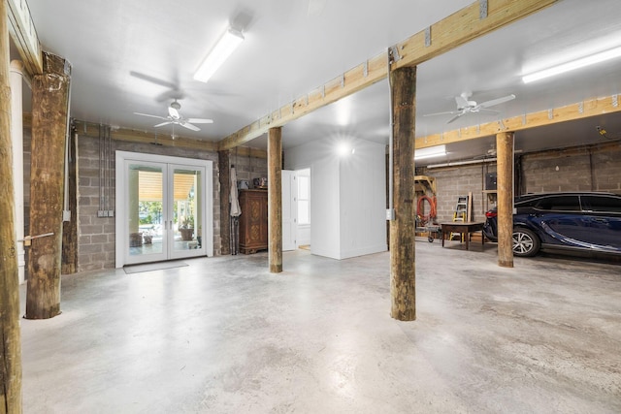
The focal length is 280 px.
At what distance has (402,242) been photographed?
9.05 feet

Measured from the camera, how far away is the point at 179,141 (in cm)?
618

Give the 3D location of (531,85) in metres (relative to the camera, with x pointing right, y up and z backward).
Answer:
(2.95, 1.62, -3.69)

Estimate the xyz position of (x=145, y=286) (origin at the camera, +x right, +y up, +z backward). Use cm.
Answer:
(-246, -118, -410)

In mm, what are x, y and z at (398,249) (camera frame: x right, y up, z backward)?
(884, -430, -2773)

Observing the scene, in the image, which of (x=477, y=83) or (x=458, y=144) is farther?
(x=458, y=144)

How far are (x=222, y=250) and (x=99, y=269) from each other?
7.87ft

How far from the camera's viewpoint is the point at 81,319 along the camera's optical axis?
9.49 feet

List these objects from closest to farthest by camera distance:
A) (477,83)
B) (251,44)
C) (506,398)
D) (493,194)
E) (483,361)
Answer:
(506,398) < (483,361) < (251,44) < (477,83) < (493,194)

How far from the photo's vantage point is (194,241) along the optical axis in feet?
21.2

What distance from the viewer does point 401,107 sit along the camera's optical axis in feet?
9.02

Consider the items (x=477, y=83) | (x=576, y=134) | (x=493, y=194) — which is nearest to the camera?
(x=477, y=83)

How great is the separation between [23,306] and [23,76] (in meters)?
2.59

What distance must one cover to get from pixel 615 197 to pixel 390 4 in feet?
19.6

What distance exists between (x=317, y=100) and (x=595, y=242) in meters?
5.75

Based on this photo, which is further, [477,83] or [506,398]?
[477,83]

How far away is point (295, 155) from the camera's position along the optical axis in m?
7.43

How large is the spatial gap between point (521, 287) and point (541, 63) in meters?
2.93

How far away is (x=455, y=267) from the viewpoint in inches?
207

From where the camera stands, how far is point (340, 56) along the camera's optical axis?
2.98m

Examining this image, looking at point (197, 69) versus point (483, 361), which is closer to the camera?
point (483, 361)

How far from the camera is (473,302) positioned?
3.34 meters

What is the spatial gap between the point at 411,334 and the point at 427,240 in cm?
710
